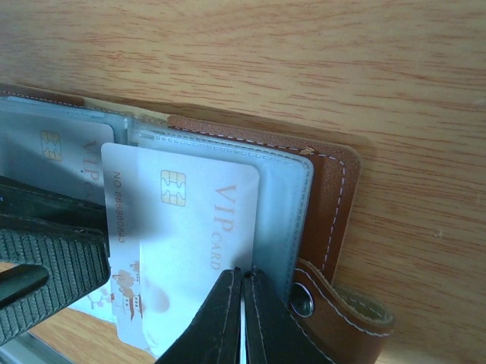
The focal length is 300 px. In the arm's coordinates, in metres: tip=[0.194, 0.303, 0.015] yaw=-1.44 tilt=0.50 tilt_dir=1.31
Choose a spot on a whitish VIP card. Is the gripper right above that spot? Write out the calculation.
Whitish VIP card: pixel (181, 210)
Where the gripper would land: (252, 274)
Gap right in the picture ≈ -0.019 m
Gap up in the picture ≈ 0.024 m
Picture right, in the arm's axes = (cos(yaw), sin(yaw)) = (cos(-1.44), sin(-1.44)) = (0.130, -0.991)
Picture up, in the arm's axes = (-sin(yaw), cos(yaw)) = (0.991, 0.130)
Move = gap right · picture right + gap up · picture up = -0.019 · (0.130, -0.991) + 0.024 · (0.991, 0.130) = (0.021, 0.022) m
Goal = tip + move = (0.194, 0.303) + (0.021, 0.022) = (0.215, 0.325) m
Length of the move = √(0.021² + 0.022²) = 0.030 m
Lined up (within 0.02 m)? 0.030 ≥ 0.02, so no
